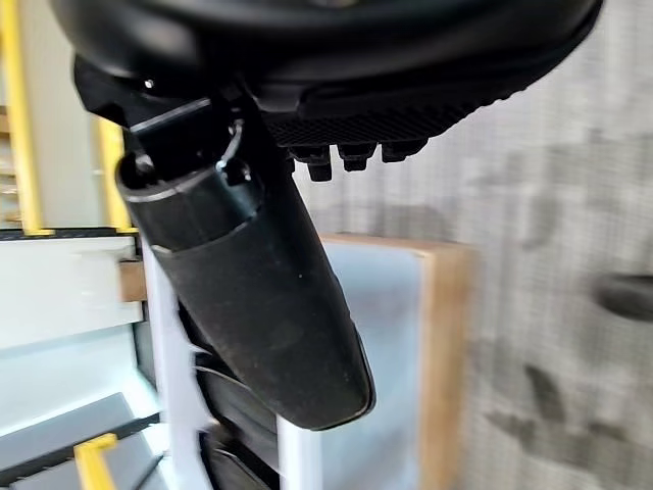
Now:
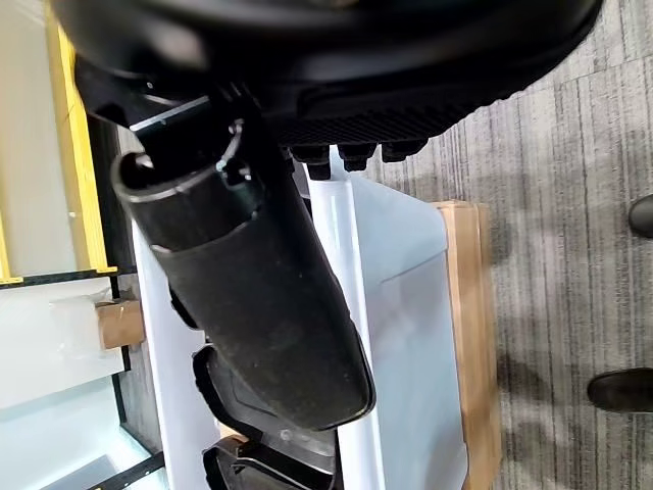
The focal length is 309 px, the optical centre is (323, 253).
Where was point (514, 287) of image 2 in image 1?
[489, 316]
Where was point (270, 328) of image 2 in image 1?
on the gripper
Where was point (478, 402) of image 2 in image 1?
[438, 412]
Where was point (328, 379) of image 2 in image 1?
on the gripper
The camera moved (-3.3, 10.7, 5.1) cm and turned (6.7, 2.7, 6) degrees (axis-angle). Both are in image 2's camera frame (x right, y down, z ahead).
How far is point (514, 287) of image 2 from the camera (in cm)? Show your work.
Match in image 1: (489, 316)
Lens distortion: small
Without the rotation = (489, 316) rotated by (-6.7, -2.7, -6) degrees = (482, 335)
Parallax in y = 335 - 287 = 48 px
Pixels from centre = 335 - 253 = 82 px
Depth = (focal length · move down - pixels from centre · move ahead) / parallax = (309 · 10.7 - 82 · 5.1) / 48 = (3306.3 - 418.2) / 48 = 2888.1 / 48 = 60.2 cm
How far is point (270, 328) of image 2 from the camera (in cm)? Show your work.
Match in image 1: it moves with the camera, so can't triangulate
Estimated depth ≈ 7.7 cm
